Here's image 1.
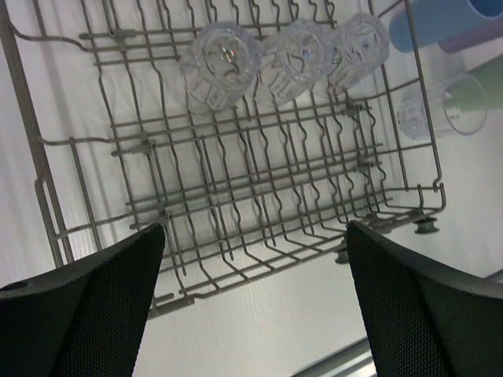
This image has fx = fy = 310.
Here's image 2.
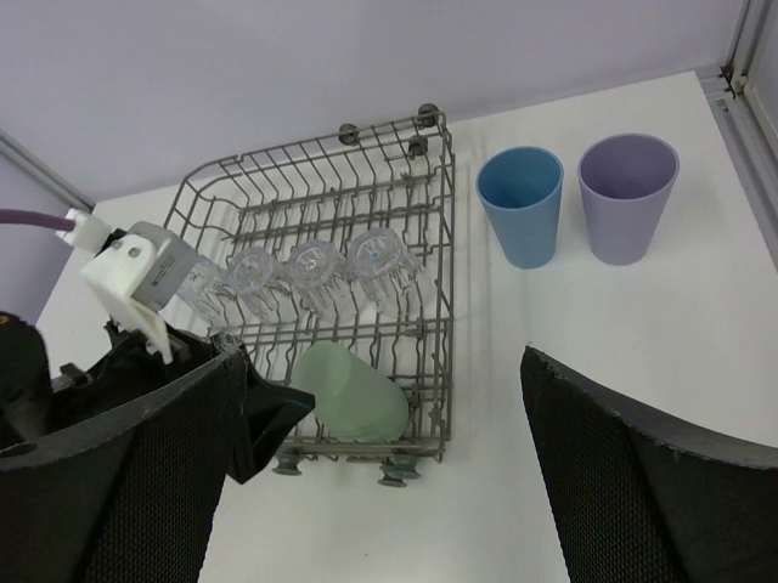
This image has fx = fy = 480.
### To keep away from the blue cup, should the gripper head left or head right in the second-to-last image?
Left.

